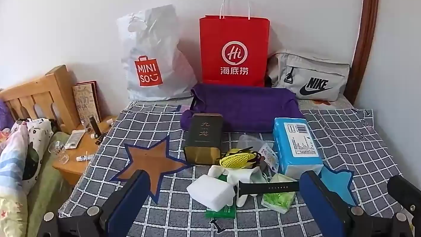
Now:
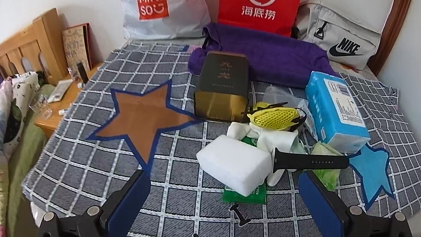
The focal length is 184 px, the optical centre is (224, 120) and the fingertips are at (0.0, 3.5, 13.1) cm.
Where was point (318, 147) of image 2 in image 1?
[275, 177]
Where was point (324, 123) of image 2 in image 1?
[282, 158]
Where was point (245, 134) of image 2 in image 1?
[221, 173]
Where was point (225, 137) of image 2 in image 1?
[205, 176]
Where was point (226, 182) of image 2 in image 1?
[206, 205]
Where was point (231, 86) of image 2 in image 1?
[208, 141]
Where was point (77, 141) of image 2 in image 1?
[103, 182]
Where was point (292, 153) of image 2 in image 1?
[252, 183]
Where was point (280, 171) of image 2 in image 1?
[244, 196]
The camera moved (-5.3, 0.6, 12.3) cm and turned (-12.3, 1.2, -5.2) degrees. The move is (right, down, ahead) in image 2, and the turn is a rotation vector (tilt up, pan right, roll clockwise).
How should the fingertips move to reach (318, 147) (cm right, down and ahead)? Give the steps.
In image 1: (275, 177)
Lens distortion: too large to triangulate
Estimated depth ~ 25.1 cm
Right of the camera ~ 14.1 cm
Down from the camera ~ 4.1 cm
Offset = (right, down, depth) - fingertips = (14.1, 4.1, 25.1) - (0.0, 3.5, 13.1) = (14.1, 0.6, 12.0) cm
Would closing now pinch that exact spot? no
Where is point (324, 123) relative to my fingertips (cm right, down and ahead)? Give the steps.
In image 1: (282, 158)
Lens distortion: too large to triangulate
Estimated depth ~ 27.6 cm
Right of the camera ~ 16.7 cm
Down from the camera ~ 0.5 cm
Offset = (right, down, depth) - fingertips = (16.7, 0.5, 27.6) - (0.0, 3.5, 13.1) = (16.7, -3.0, 14.5) cm
Would closing now pinch that exact spot? no
